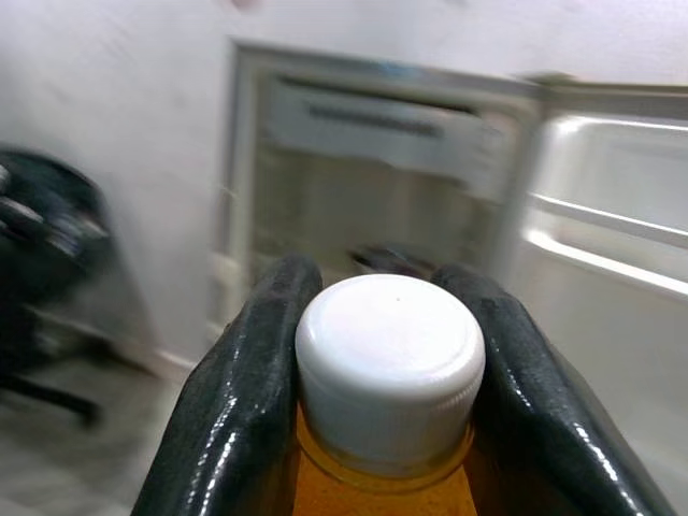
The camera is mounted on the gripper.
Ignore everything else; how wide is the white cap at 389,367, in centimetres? roughly 2.5 centimetres
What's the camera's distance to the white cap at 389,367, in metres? Depth: 0.058 metres.
